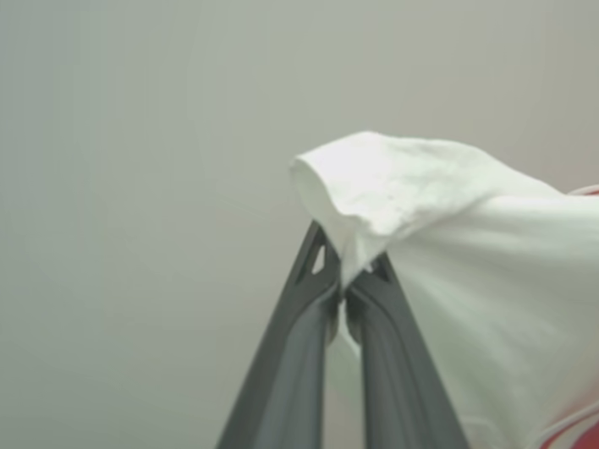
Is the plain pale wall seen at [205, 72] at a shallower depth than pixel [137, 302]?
Yes.
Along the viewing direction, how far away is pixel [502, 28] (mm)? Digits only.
310
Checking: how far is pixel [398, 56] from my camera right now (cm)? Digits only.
32.0
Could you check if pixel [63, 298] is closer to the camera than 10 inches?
No.
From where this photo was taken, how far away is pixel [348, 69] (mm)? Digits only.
326
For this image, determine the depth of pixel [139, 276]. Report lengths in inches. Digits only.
16.7
